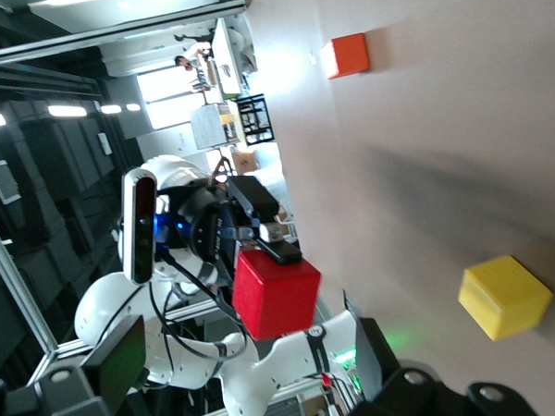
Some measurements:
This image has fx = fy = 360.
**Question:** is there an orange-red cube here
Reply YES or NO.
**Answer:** YES

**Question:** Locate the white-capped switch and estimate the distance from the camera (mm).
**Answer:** This image doesn't seem to have a white-capped switch in it.

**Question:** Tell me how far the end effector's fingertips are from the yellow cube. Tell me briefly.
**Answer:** The gap is 250 mm.

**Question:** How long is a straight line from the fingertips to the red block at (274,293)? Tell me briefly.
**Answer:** Looks like 55 mm.

